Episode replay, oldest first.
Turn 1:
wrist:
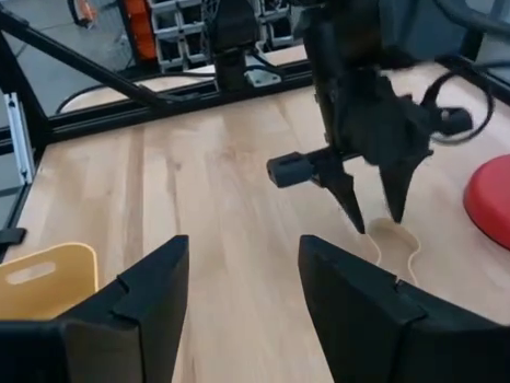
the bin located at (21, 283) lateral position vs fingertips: 192 millimeters to the left.
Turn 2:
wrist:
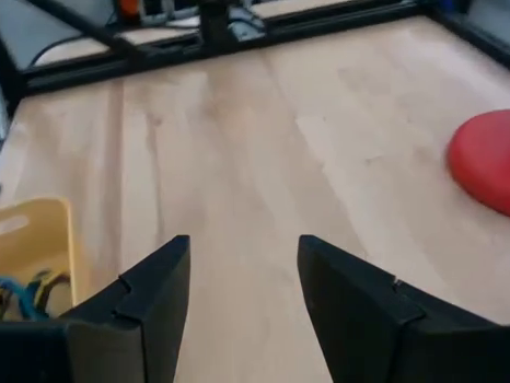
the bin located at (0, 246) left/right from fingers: 209 millimeters to the left.
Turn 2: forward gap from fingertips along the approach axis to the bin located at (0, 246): 197 millimeters.
